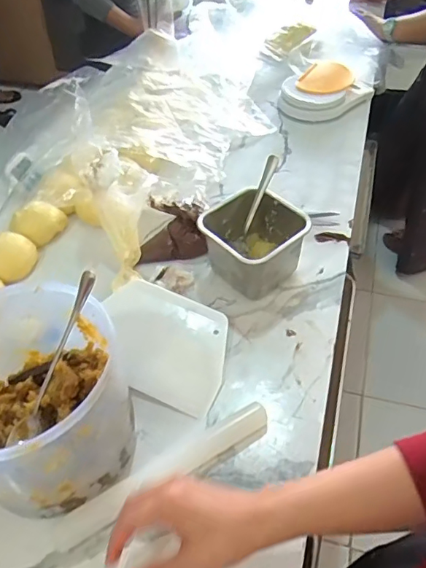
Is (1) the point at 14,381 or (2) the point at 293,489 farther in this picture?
(1) the point at 14,381

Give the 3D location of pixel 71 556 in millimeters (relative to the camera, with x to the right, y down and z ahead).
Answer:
(-125, 242, 477)

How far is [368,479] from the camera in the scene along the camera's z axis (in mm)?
402

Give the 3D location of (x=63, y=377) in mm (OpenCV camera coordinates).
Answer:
(-140, 87, 490)

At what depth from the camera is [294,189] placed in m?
0.797

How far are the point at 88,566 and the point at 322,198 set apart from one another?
22.20 inches

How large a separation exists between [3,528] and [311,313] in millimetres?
393

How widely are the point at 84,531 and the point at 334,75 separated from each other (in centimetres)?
91.3

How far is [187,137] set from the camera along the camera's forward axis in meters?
0.863

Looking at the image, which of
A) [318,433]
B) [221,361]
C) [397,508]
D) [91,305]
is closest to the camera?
[397,508]

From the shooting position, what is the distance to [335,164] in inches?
33.34

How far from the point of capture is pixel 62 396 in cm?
49.1

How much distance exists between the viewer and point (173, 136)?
2.799ft

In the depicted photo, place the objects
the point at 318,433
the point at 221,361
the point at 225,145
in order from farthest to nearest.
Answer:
the point at 225,145 → the point at 221,361 → the point at 318,433

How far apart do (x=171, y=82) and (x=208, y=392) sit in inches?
25.63

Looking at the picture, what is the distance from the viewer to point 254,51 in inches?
41.94

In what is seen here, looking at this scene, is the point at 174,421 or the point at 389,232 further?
the point at 389,232

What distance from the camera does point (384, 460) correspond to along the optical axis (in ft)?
1.345

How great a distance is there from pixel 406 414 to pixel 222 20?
1.168 meters

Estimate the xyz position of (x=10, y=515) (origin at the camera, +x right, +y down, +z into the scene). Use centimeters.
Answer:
(-18.4, 21.1, 49.2)

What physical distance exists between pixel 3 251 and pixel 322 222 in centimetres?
45.6

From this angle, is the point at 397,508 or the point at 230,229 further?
the point at 230,229

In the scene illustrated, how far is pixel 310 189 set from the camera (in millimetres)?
792
